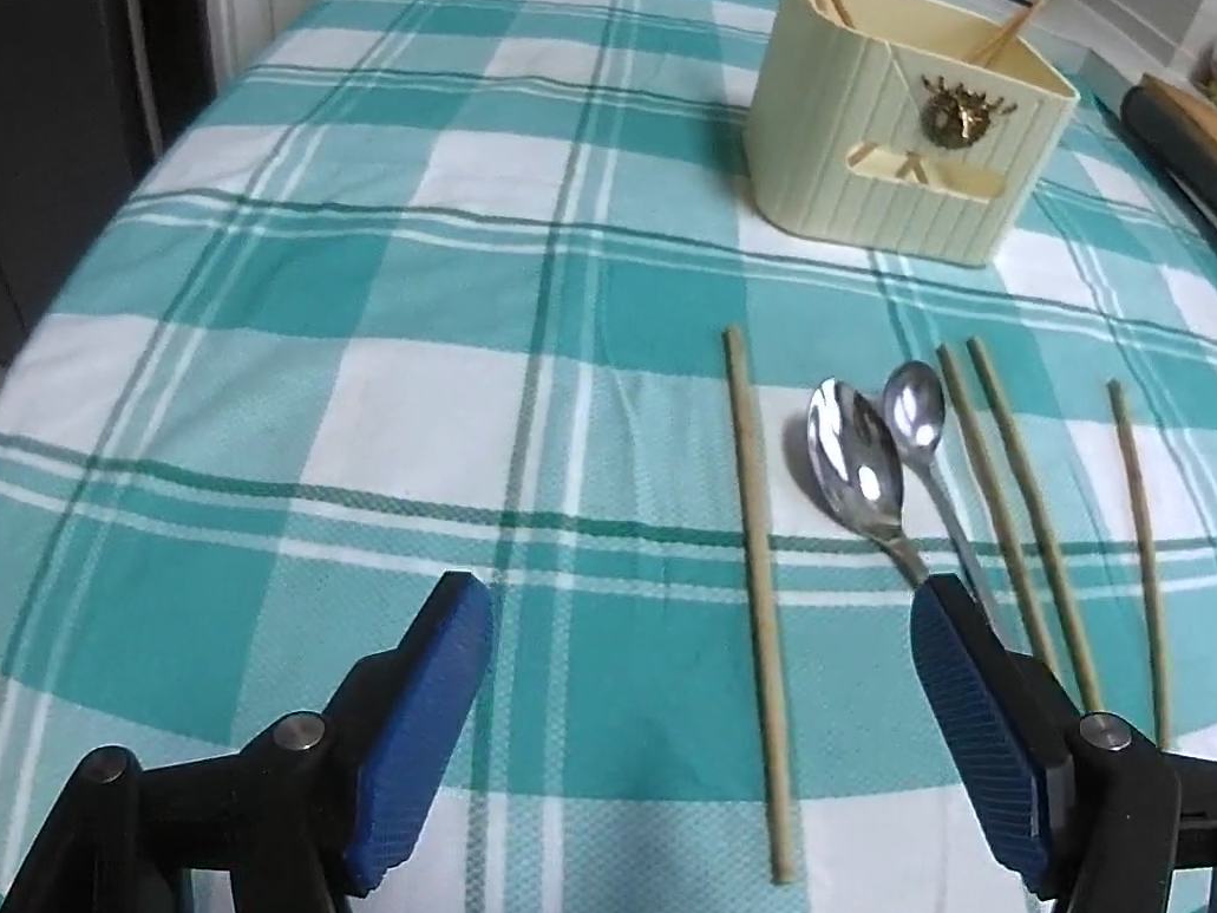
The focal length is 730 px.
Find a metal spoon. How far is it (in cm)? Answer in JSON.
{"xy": [850, 442], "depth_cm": 27.6}
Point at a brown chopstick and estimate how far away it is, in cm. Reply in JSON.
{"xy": [771, 687], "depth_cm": 22.2}
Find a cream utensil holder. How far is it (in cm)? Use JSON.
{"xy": [876, 138], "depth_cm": 35.4}
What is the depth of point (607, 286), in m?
0.34
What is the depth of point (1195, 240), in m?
0.57
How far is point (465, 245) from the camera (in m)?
0.34
